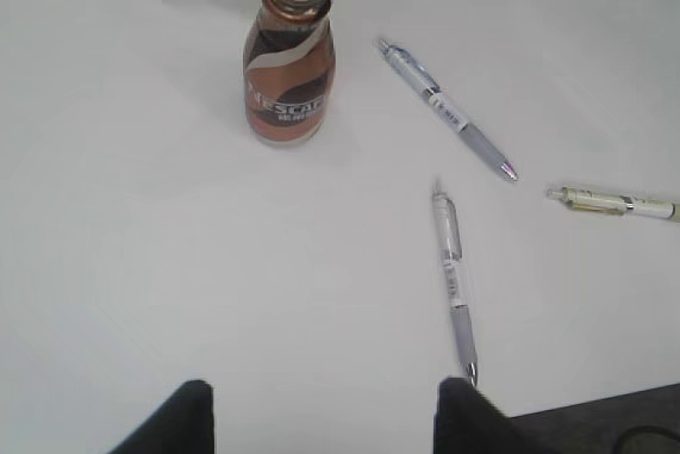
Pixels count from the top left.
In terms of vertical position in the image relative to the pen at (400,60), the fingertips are further down.
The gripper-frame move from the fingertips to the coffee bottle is 1.9cm left, 6.5cm up and 24.4cm forward.
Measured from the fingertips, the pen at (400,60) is 38.0cm away.
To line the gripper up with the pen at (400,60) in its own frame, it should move 6.0cm right and 5.9cm up.
